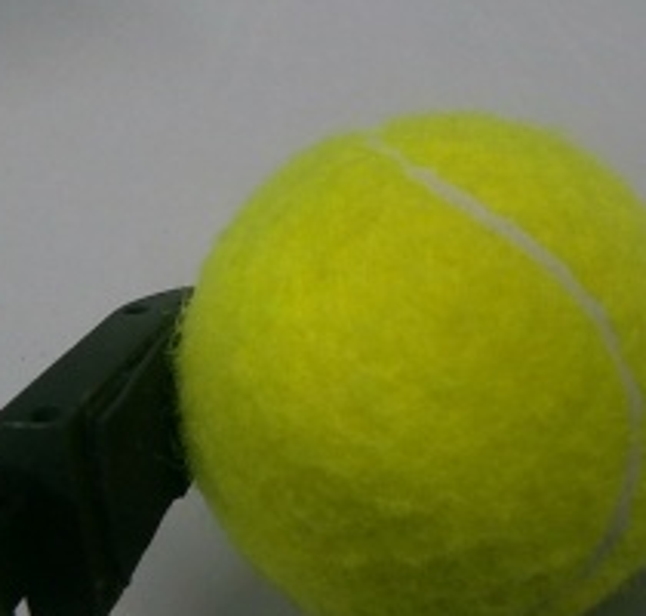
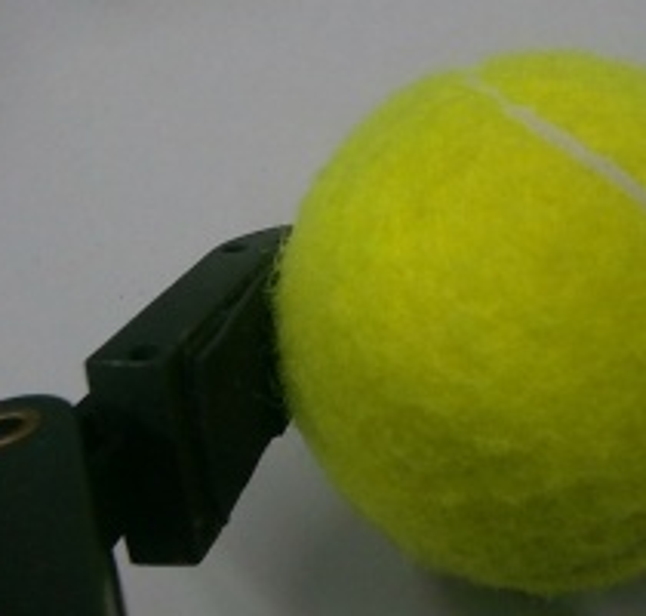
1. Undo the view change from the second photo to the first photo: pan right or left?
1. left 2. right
1
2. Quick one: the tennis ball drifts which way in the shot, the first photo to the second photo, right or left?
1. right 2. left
1
